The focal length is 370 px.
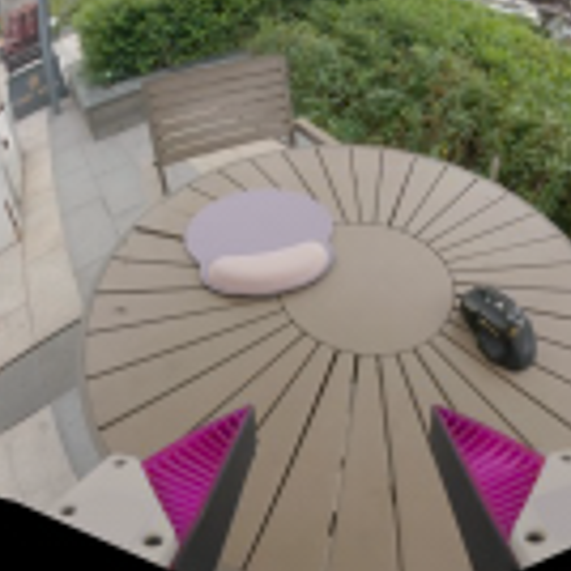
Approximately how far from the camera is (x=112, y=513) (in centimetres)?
7.8

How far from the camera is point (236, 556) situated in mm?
255

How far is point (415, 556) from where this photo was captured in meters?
0.249

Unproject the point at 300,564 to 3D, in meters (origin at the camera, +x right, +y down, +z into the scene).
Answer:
(0.001, 0.239, 0.252)

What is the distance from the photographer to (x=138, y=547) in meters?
0.067

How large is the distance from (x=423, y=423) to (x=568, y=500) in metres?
0.292

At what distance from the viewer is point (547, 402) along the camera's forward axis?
0.340 meters

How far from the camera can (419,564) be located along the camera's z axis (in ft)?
0.796

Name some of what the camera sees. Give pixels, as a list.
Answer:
- round slatted wooden table (338,330)

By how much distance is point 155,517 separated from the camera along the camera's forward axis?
0.080 m

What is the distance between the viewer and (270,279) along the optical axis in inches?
17.12

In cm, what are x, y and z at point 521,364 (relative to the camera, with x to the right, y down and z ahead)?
(26.5, 9.4, 35.7)
